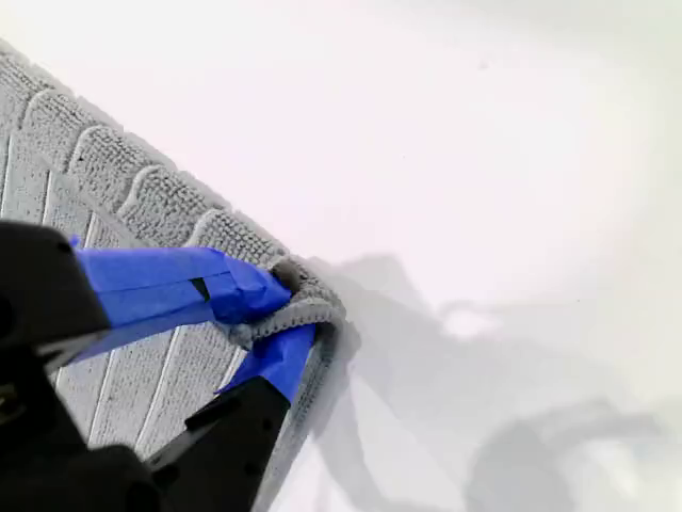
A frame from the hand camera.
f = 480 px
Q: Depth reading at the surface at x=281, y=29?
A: Around 14.0 cm.
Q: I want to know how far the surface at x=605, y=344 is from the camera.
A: Around 12.1 cm.
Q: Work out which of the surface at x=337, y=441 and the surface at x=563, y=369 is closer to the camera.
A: The surface at x=563, y=369.
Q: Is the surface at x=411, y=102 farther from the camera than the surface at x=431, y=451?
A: Nope.
